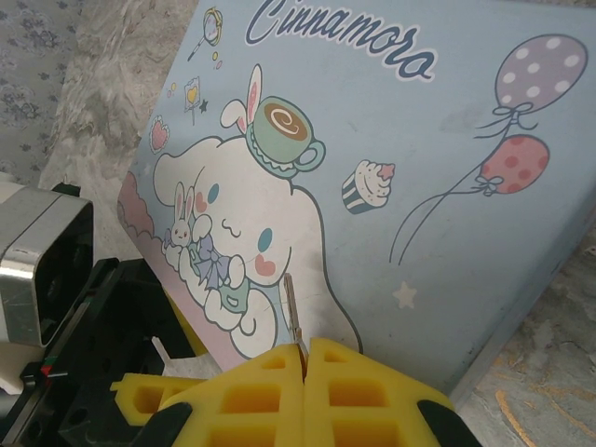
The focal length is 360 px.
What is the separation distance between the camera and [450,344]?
8.0 cm

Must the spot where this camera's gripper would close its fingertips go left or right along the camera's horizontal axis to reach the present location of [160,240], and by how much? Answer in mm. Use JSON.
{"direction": "left", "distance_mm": 61}

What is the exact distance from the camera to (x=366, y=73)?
0.106 m

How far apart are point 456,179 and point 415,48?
0.127 ft

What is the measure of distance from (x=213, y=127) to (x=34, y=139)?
58.3 cm

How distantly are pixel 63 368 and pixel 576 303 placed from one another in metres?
0.188

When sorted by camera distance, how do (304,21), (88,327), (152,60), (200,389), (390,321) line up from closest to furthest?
(200,389)
(390,321)
(304,21)
(88,327)
(152,60)

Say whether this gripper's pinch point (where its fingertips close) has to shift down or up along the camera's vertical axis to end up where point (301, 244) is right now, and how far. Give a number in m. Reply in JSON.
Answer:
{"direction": "up", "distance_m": 0.029}

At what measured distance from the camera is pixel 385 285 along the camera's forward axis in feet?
0.301

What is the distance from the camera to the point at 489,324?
0.077 metres

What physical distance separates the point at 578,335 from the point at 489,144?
8.6cm

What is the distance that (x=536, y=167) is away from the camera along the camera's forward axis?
0.075 metres

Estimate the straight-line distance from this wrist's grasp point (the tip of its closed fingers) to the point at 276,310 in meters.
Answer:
0.022

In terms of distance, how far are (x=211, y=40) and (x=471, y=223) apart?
13.4 centimetres

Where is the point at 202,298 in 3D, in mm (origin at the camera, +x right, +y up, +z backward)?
(-36, -27, -134)

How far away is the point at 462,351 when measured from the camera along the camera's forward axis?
0.258ft

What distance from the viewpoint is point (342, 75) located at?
0.364 feet

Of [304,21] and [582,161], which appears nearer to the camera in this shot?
[582,161]

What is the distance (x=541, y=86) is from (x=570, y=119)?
0.034 feet

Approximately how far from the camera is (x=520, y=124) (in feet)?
0.258

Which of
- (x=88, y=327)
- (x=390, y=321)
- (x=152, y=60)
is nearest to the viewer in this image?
(x=390, y=321)

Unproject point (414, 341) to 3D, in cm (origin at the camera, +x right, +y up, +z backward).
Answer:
(2.7, -2.8, -8.5)

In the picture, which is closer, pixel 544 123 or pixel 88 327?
pixel 544 123

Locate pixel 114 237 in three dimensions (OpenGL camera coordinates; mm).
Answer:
(-179, -13, -350)

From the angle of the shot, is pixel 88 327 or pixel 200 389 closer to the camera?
pixel 200 389

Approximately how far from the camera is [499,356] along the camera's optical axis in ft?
0.444

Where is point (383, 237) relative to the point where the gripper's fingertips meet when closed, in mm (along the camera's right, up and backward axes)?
(21, 32, -1)
